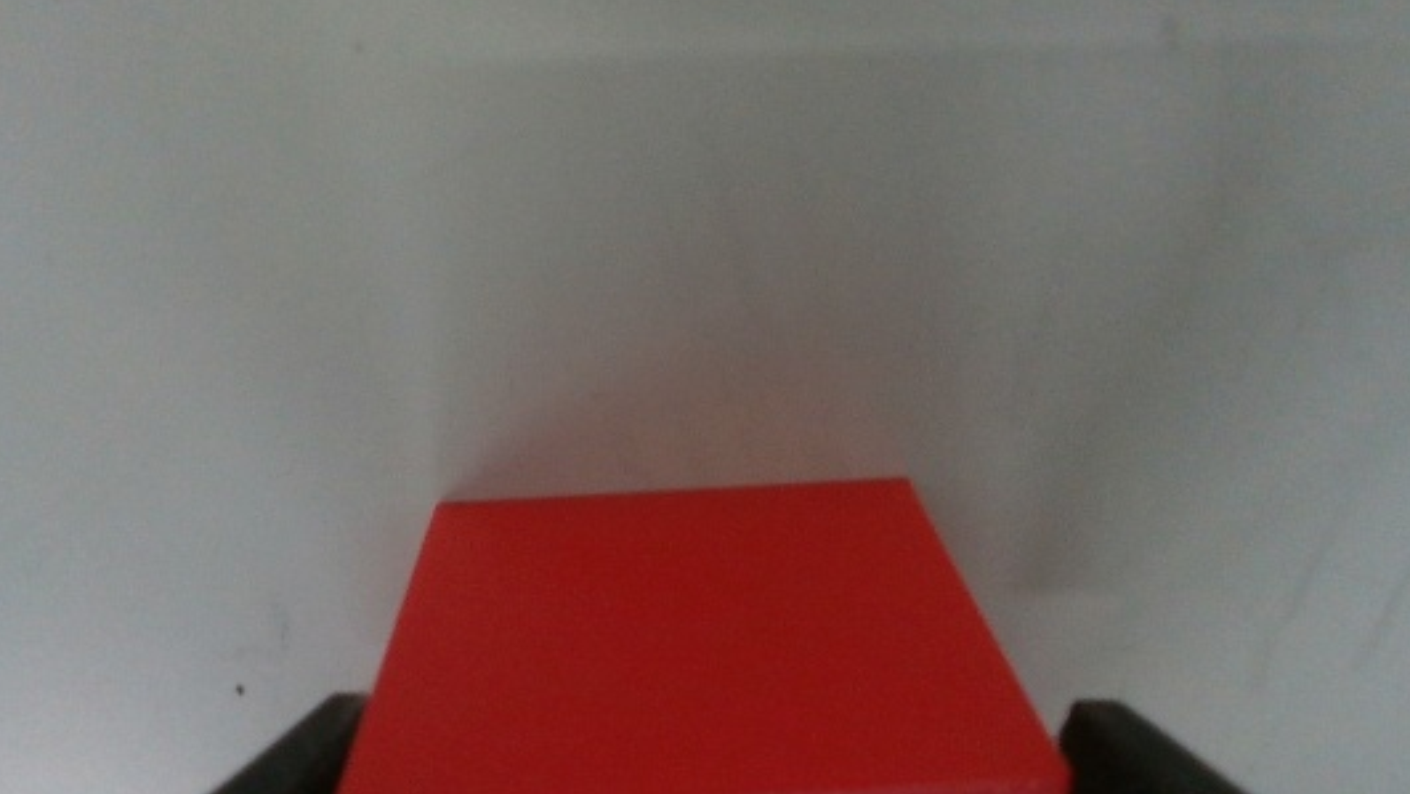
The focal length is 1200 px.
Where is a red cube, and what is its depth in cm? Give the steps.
Position in the image: (702, 744)
Edges: (365, 711), (1031, 711)
Span in the image = 1031 − 365 = 666 px
Real span ≈ 5.2 cm
Distance from the camera = focal length × real span / span in the image = 1200 × 5.2 / 666 = 9.4 cm
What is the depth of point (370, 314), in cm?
11.6
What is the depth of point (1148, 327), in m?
0.119
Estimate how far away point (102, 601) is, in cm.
12.7
